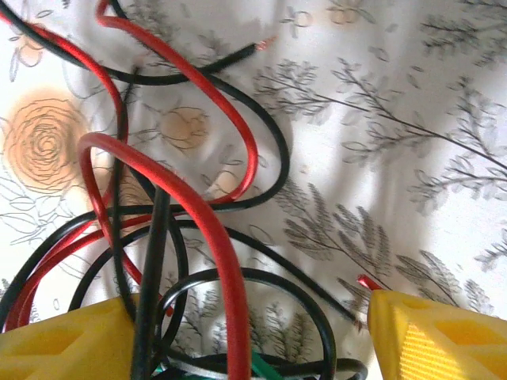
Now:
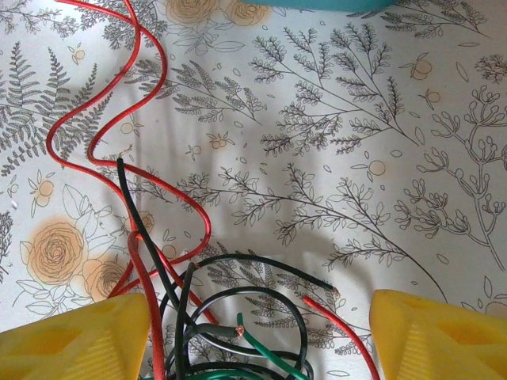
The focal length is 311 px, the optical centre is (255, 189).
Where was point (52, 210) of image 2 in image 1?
[45, 77]
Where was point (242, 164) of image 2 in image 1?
[378, 61]
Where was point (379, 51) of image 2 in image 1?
out of view
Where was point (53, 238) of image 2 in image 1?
[44, 122]
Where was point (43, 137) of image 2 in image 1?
out of view
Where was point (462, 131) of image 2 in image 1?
out of view
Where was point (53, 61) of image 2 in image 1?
out of view
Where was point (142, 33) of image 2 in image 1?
out of view
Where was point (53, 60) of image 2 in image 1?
out of view
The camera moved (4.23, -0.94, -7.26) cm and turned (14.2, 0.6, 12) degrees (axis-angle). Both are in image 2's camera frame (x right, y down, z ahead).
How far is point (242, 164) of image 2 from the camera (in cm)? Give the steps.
Same point in image 1: (378, 61)
Lens distortion: small
Corrected for the turn = (378, 61) rotated by (-14.2, -0.6, -12) degrees = (346, 124)
Parallax in x = 346 − 242 = 104 px
Pixels from centre = 346 − 255 = 91 px
Depth = (focal length × move right − pixels from centre × move ahead) / parallax = (311 × 4.23 − 91 × (-7.26)) / 104 = (1315.53 − (-660.66)) / 104 = 1976.19 / 104 = 19.0 cm
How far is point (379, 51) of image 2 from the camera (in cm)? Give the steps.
Same point in image 1: out of view, so can't triangulate
Depth ≈ 19.1 cm
